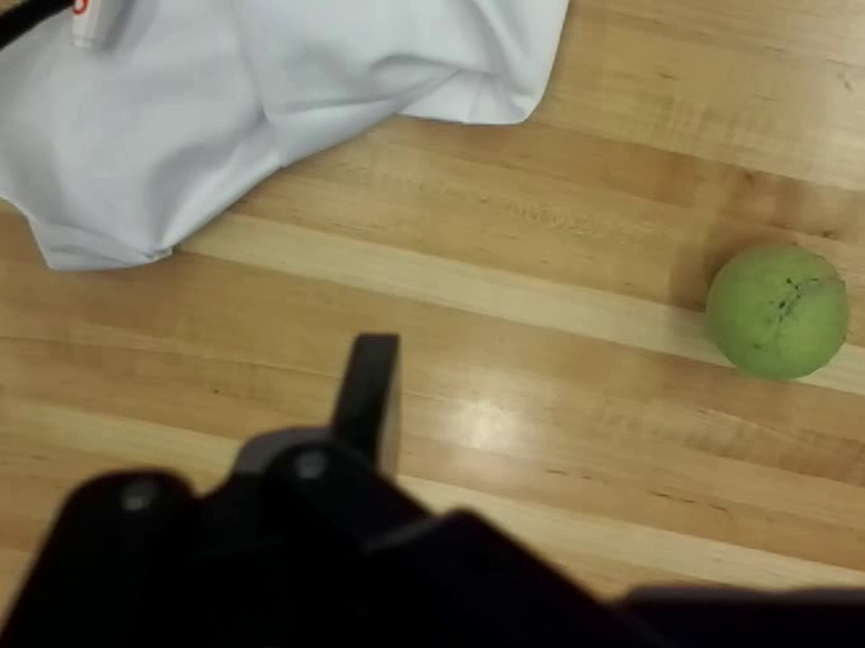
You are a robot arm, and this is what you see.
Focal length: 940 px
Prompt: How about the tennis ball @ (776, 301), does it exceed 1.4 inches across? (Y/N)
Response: Y

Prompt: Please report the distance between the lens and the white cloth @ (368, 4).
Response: ~40.7 centimetres

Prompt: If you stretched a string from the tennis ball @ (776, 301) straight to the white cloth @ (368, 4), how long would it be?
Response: ~22.4 centimetres

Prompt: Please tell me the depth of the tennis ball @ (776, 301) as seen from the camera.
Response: ~42.2 centimetres

